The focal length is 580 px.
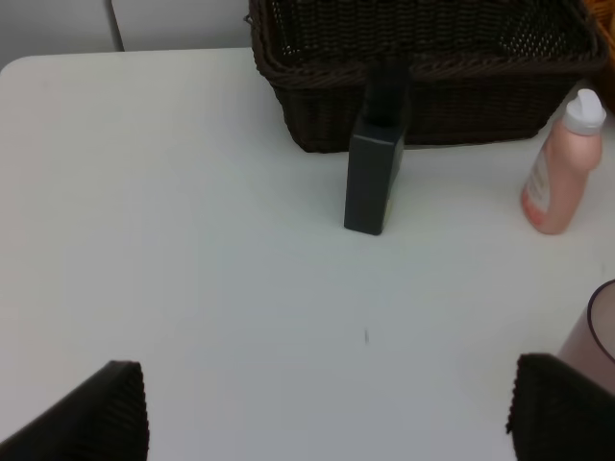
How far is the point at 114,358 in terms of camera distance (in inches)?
16.14

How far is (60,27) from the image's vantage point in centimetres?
64.9

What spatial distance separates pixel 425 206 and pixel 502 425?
7.68 inches

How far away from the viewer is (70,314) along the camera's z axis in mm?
433

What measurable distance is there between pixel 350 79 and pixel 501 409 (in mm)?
266

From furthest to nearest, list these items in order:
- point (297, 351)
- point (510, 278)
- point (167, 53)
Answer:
point (167, 53) > point (510, 278) > point (297, 351)

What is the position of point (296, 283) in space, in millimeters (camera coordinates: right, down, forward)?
(-8, 44, 453)

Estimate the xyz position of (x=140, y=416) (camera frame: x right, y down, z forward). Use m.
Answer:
(-0.031, 0.035, 0.109)

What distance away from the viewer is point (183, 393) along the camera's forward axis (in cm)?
39.4

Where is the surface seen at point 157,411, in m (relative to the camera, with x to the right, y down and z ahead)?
(-0.098, 0.120, 0.385)

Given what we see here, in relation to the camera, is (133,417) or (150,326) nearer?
(133,417)

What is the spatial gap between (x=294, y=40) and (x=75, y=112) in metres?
0.235

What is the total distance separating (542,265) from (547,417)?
39.4cm

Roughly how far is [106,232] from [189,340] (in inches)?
5.07

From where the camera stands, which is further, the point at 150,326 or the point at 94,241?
the point at 94,241

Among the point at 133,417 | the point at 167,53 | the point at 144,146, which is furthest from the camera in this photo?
the point at 167,53

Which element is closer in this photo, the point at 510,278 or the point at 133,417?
the point at 133,417

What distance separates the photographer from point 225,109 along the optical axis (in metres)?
0.590

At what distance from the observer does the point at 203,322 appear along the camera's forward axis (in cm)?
43.0

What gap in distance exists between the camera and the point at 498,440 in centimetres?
37.7

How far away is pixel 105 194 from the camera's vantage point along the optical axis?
512 millimetres

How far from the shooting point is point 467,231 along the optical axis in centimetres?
49.0

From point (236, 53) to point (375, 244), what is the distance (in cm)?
30.2
